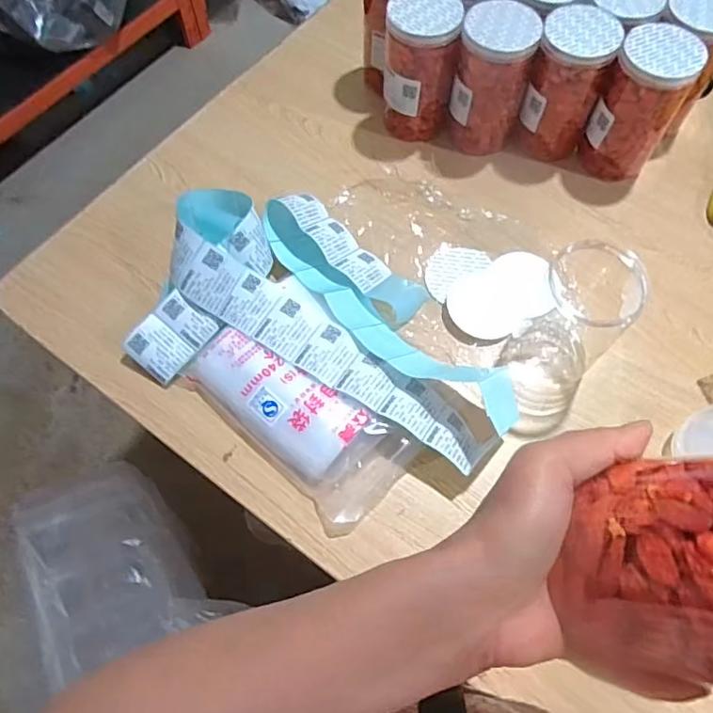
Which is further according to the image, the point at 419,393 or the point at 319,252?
the point at 319,252

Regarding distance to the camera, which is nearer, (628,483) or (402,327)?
(628,483)

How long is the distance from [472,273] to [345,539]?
1.051ft

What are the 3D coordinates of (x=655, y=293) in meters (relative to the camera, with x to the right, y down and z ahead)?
(0.334, -0.070, 0.636)

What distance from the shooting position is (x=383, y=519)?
543mm

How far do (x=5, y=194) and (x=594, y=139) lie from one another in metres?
1.47

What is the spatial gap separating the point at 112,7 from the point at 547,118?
1.33 meters

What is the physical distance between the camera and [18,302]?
0.61 meters

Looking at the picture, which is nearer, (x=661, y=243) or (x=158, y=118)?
(x=661, y=243)

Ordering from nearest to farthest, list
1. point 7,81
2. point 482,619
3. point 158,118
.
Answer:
point 482,619 → point 7,81 → point 158,118

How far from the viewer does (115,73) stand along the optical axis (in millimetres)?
1656

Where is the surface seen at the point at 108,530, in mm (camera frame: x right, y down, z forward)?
(-336, 237, 771)

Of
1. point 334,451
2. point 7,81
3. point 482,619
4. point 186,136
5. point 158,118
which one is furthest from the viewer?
point 158,118

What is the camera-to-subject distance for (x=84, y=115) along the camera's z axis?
163.5 cm

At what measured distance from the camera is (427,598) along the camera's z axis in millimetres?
222

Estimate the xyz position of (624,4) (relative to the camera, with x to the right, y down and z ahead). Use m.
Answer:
(0.293, -0.386, 0.623)

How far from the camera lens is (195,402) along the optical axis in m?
0.58

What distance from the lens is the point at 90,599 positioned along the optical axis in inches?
29.45

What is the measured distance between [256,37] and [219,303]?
5.585ft

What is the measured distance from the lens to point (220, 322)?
594 mm

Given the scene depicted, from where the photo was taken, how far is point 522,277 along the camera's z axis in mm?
634

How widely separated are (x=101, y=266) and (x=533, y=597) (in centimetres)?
58.3

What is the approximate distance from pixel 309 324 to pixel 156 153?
329 mm
